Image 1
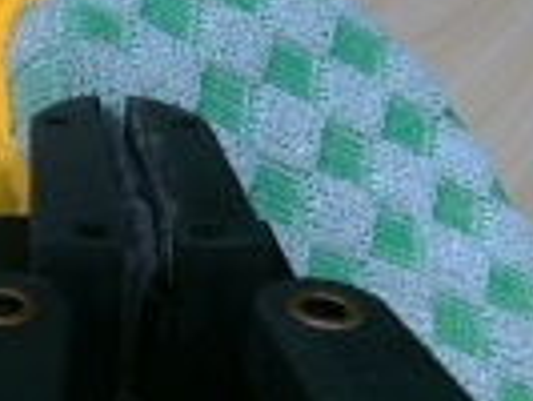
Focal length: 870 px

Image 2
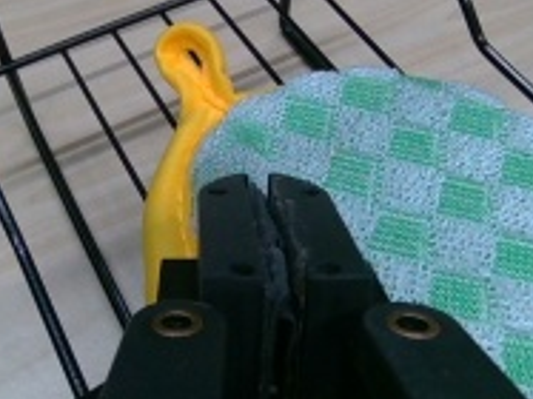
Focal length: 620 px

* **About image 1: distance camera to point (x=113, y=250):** 7.8 cm
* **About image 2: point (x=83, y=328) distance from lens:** 17.9 cm
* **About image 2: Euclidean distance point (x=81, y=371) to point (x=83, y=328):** 1.3 cm
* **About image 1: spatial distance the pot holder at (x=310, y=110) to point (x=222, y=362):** 7.2 cm
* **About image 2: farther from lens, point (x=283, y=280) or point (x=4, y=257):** point (x=4, y=257)
